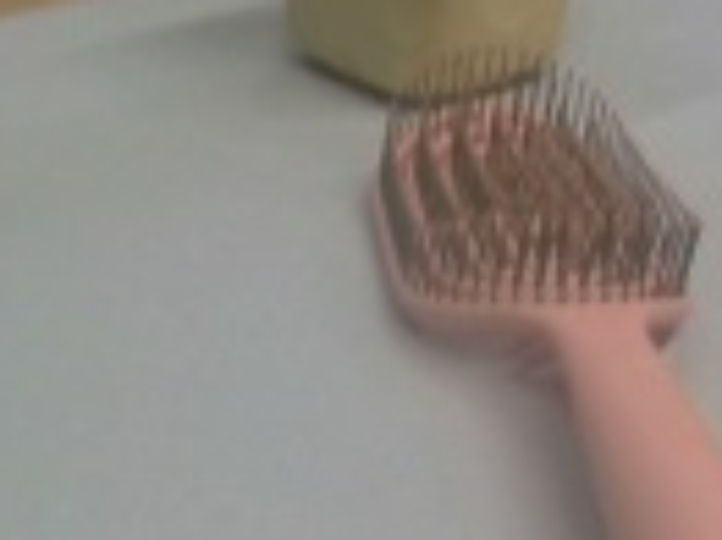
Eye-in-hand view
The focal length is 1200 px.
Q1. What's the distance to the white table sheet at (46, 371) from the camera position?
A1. About 26.8 centimeters.

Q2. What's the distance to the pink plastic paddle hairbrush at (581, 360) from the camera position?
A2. About 24.1 centimeters.

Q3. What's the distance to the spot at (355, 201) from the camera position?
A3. About 35.2 centimeters.

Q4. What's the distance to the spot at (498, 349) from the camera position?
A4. About 28.3 centimeters.

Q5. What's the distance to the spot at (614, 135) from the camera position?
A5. About 39.5 centimeters.

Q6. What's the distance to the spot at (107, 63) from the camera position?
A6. About 44.5 centimeters.

